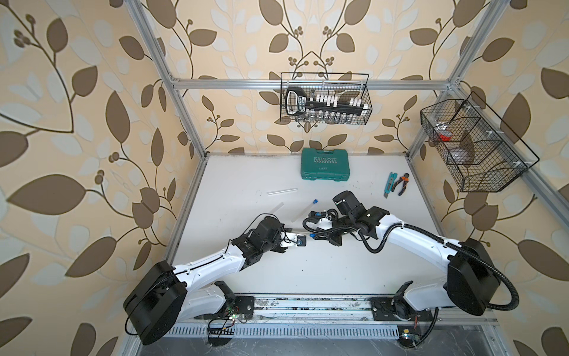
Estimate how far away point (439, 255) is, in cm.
45.6
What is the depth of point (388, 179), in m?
1.113
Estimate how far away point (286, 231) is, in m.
0.759
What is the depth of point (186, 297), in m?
0.430
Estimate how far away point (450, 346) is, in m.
0.691
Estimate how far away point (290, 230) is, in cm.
84.9
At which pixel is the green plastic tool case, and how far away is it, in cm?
(337, 168), 111.0 cm
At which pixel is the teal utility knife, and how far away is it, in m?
(391, 178), 1.112 m
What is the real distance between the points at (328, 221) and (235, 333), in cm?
47.8
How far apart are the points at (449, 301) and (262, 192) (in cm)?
79.2
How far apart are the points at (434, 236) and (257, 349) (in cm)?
62.8
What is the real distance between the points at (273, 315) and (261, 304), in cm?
5.6
